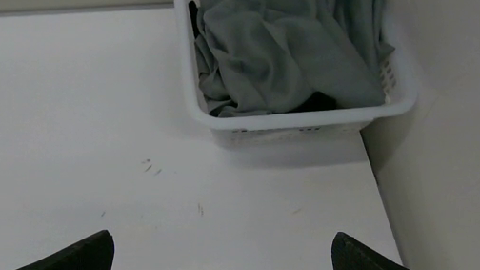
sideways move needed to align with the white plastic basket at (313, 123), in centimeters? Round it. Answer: 9 centimeters to the right
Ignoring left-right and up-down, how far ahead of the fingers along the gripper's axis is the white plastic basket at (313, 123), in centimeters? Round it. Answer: 24 centimeters
